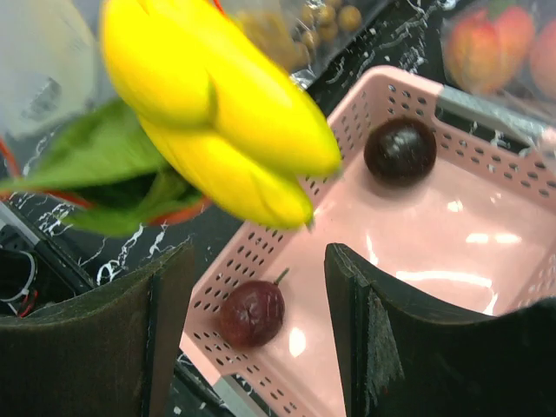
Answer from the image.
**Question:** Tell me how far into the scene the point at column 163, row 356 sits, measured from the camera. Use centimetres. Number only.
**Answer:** 10.0

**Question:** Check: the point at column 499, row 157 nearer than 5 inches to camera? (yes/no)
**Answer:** no

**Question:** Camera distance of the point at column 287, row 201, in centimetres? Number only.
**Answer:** 14.2

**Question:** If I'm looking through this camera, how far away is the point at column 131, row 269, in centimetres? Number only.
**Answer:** 41.0

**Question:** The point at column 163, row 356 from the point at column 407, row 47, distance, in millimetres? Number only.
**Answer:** 421

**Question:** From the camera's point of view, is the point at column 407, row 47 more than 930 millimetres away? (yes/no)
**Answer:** no

